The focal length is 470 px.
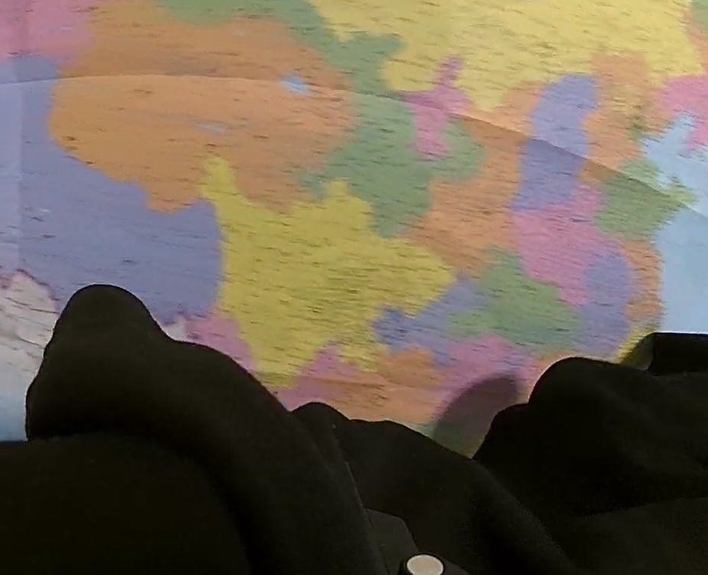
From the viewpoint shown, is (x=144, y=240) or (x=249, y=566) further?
(x=144, y=240)

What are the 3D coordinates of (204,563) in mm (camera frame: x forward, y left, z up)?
(71, 25, -49)

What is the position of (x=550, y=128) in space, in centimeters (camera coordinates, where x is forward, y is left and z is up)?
(25.5, -11.8, 9.5)

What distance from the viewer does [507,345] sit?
0.961ft

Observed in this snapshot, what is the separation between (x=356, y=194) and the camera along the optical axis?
0.256 m

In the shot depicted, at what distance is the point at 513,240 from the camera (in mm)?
273

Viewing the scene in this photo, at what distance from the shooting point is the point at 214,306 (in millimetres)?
269

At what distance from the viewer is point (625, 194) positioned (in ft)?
0.891

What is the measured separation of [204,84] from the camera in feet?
0.760

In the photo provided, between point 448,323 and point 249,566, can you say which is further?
point 448,323

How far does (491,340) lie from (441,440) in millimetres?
77

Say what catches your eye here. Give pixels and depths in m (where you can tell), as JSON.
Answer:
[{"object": "wall map", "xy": [334, 139], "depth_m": 0.246}, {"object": "black garment", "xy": [119, 570]}]

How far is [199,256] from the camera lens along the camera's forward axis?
25.9 centimetres

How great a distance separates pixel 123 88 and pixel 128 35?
0.032 m

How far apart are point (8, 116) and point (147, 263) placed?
0.132 m

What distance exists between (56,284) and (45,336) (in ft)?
0.128

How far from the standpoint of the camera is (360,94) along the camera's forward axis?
0.240 m

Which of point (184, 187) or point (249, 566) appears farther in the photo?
point (184, 187)
